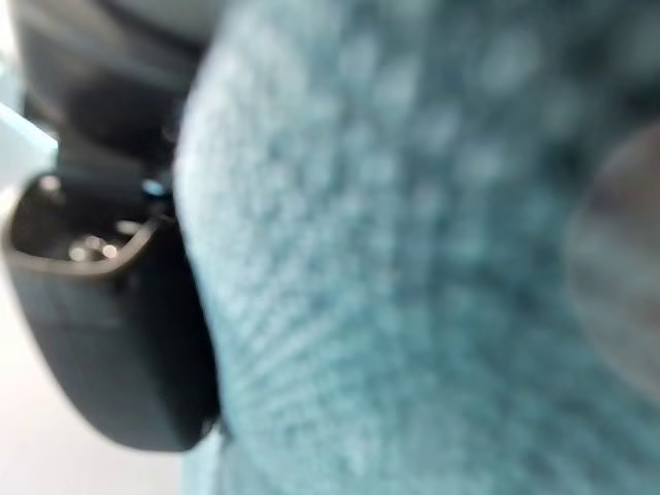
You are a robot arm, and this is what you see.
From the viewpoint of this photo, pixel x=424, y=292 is 3.3 centimeters away.
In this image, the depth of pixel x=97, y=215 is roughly 6.0 centimeters.
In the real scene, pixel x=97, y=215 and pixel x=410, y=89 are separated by 6.1 centimeters, point to point.
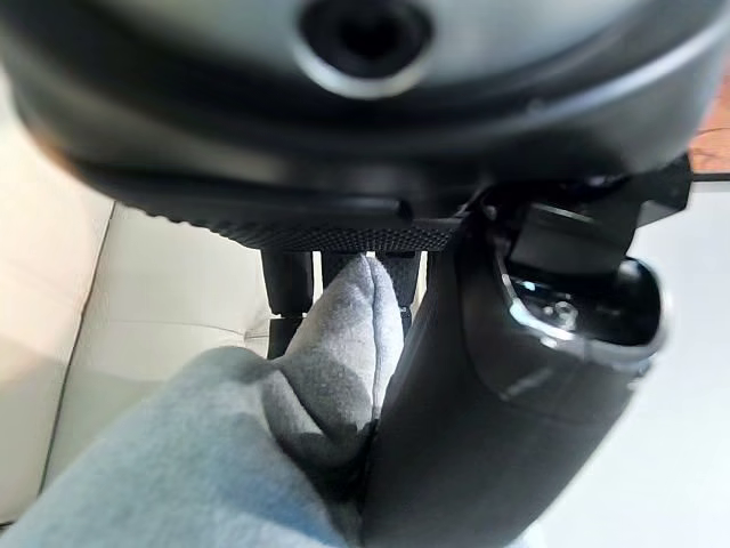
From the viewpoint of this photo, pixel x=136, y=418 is 8.7 centimeters away.
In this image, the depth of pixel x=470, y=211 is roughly 7.0 centimeters.
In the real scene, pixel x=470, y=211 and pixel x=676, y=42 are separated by 3.7 centimeters, point to point.
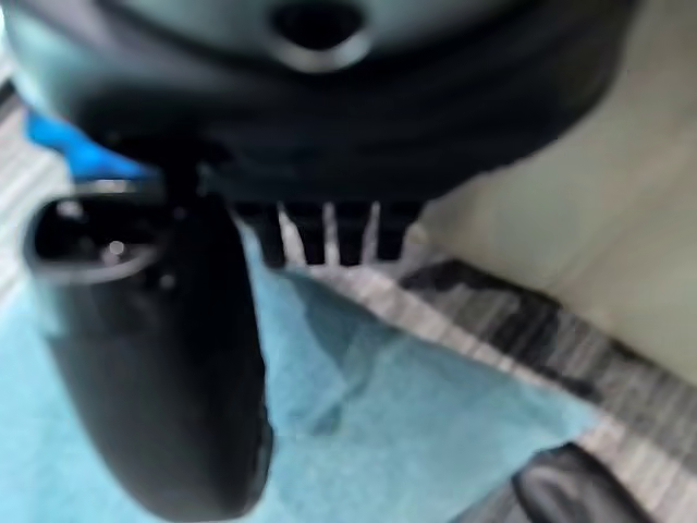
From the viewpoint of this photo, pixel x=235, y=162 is 5.7 centimeters away.
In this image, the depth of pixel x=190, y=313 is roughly 4.8 centimeters.
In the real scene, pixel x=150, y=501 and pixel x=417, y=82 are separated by 8.4 centimeters, point to point.
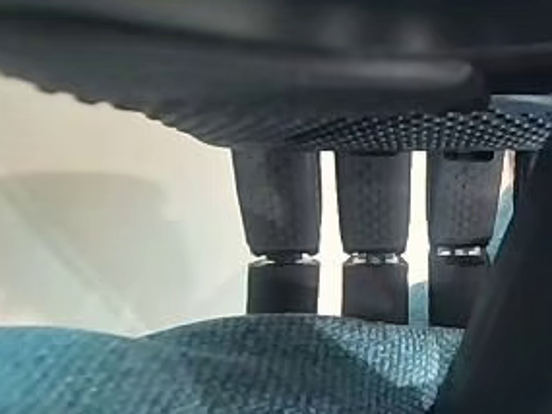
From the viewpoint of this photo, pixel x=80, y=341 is 10.4 centimeters away.
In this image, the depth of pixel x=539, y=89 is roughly 6.4 centimeters.
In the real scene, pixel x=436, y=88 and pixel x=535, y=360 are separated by 3.2 centimeters, point to point.
